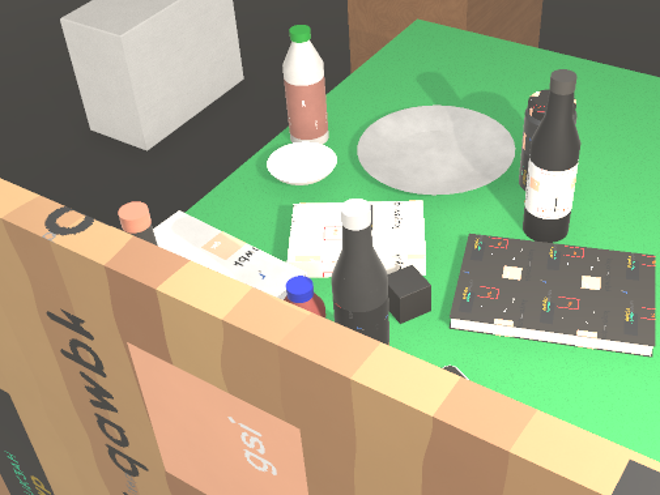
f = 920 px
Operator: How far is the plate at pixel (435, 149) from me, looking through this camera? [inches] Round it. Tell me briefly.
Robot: Around 54 inches.
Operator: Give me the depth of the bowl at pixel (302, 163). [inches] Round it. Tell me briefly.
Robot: The camera is 54 inches from the bowl at pixel (302, 163).
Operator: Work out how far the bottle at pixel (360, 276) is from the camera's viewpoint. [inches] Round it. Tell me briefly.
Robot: It's 37 inches away.
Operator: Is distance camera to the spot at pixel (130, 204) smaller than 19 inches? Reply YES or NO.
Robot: NO
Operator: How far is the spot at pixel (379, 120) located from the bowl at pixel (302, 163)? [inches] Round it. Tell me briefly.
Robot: ~6 inches
